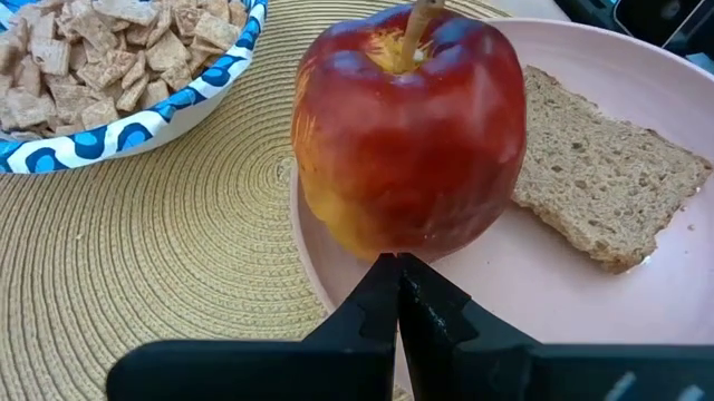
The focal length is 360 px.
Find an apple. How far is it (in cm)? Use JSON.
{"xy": [407, 131], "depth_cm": 9.0}
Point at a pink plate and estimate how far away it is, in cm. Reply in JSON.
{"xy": [625, 312], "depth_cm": 13.1}
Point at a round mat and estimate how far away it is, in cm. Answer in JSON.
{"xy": [166, 266], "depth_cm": 16.6}
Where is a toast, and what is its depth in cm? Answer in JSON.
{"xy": [601, 188], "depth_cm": 14.9}
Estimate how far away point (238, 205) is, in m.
0.18
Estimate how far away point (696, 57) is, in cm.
18.6
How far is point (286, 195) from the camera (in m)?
0.18
